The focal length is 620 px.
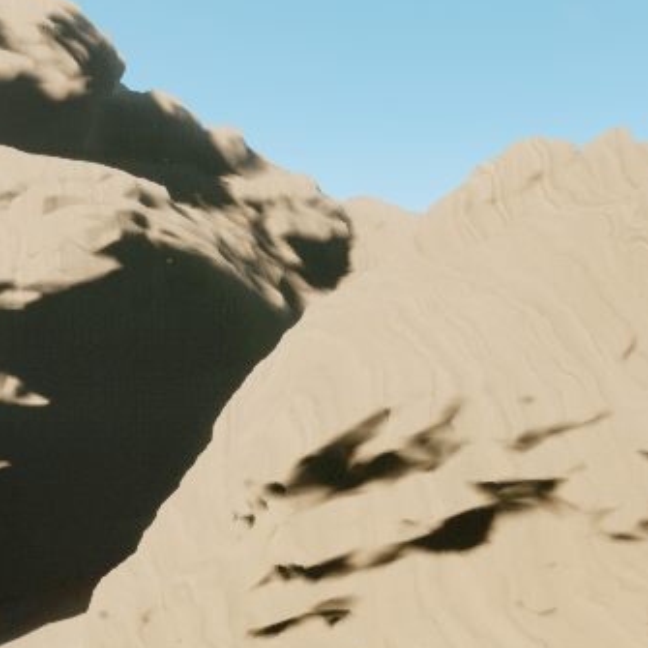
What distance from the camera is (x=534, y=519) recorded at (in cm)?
2424

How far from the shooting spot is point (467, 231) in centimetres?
3653

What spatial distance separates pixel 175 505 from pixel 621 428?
2741 cm

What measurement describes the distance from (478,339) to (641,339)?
26.4 ft

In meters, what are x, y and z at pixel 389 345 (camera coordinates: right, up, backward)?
(3.10, -1.01, -27.81)

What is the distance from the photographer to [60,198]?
6529cm

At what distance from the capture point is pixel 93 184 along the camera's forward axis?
69.2 meters

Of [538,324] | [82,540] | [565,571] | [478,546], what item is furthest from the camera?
[82,540]

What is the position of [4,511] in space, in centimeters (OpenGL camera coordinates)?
(-2774, -1697, -5999)

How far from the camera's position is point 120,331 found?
6628 centimetres

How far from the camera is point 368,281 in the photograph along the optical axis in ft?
121

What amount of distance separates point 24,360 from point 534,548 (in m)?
50.0

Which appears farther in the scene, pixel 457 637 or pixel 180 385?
pixel 180 385

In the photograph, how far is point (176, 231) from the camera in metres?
70.1

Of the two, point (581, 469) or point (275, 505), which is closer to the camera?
point (581, 469)

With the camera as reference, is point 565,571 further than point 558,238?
No

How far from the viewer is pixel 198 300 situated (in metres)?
70.9

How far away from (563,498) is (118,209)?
182ft

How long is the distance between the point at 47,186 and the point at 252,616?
5100 centimetres

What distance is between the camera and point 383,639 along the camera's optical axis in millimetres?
25270

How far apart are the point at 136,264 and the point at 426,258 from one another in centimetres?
3743

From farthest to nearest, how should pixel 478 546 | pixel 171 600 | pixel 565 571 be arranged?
pixel 171 600, pixel 478 546, pixel 565 571

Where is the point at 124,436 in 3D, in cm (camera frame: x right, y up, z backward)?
(-1886, -1120, -6424)
